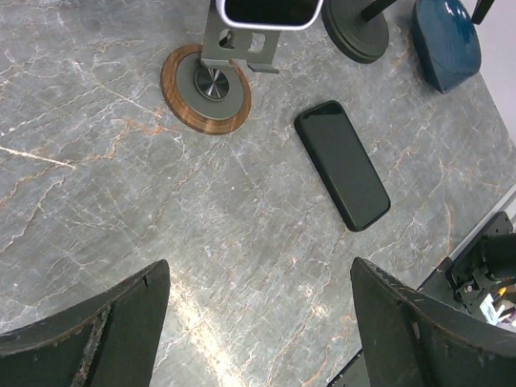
Centring the phone at column 340, row 157 horizontally in the photo means moving it to the left.
Carrying the phone at column 340, row 157 to the round stand at column 208, row 98 means a horizontal move to the left in the frame.
Sliding the round stand at column 208, row 98 over to the phone at column 340, row 157 would move it in the image in this vertical direction: down.
